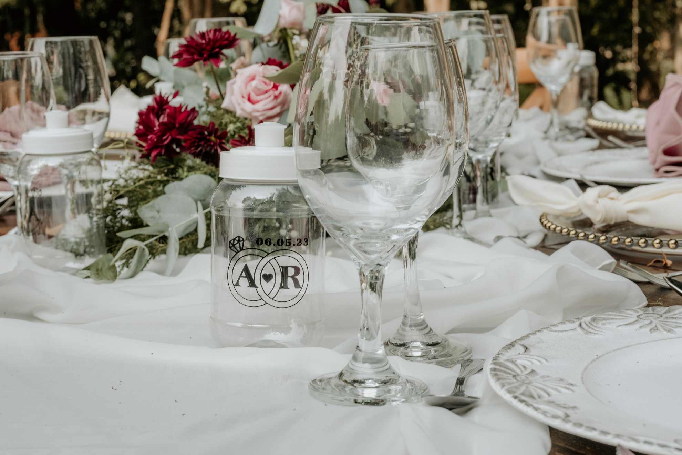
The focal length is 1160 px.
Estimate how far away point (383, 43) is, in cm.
62.6
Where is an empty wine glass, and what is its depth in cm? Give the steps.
Position in the image: (373, 165)
Edge pixels: (368, 402), (381, 14)
Apparent size = sqrt((381 - 368)^2 + (402 - 14)^2) = 388 px
Real size: about 21.4 cm
Depth = focal length * real size / apparent size = 1160 * 21.4 / 388 = 64.0 cm
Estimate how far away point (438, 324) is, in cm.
78.7
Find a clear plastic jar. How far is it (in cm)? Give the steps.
Position in the image: (265, 255)
Edge pixels: (257, 126), (271, 347)
Apparent size = sqrt((271 - 257)^2 + (347 - 126)^2) = 221 px
Real size: about 14.3 cm
Depth = focal length * real size / apparent size = 1160 * 14.3 / 221 = 75.1 cm
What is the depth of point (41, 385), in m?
0.697
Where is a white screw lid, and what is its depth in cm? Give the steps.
Position in the image: (261, 158)
Edge pixels: (220, 170), (292, 147)
Apparent size = sqrt((292 - 220)^2 + (170 - 147)^2) = 76 px
Real size: about 4.8 cm
Depth = focal length * real size / apparent size = 1160 * 4.8 / 76 = 73.3 cm
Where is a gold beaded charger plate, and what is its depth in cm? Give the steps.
Position in the image: (617, 127)
Edge pixels: (585, 121), (646, 132)
Apparent size = sqrt((646 - 585)^2 + (132 - 121)^2) = 62 px
Real size: about 9.2 cm
Depth = focal length * real size / apparent size = 1160 * 9.2 / 62 = 172.1 cm
